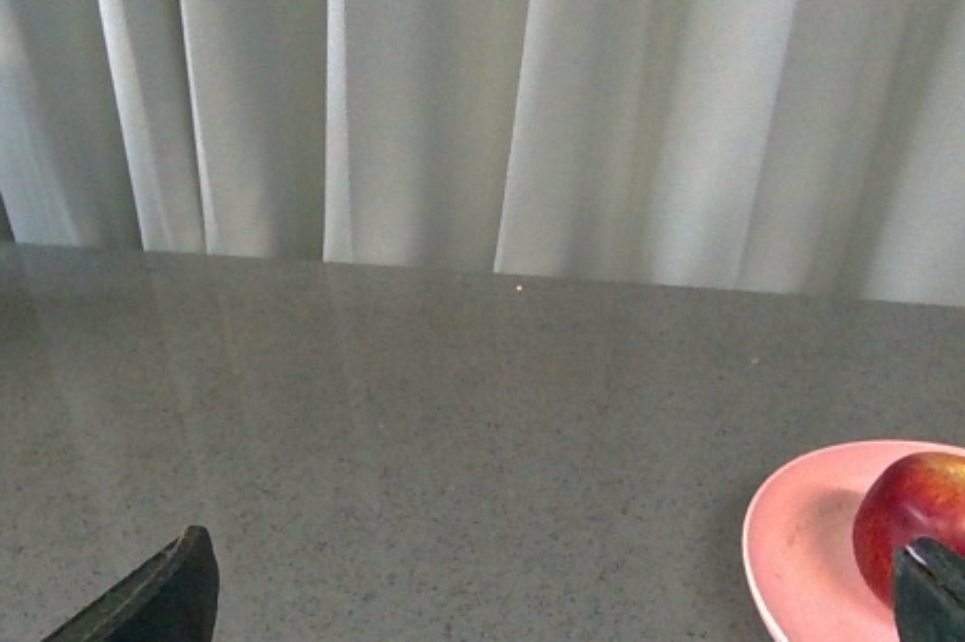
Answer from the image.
To back off from the apple, should the gripper head left or right in the camera's view? -> Left.
Which side edge of the image, right or left, would the apple reach if pushed sideways along the longest route out? -> Left.
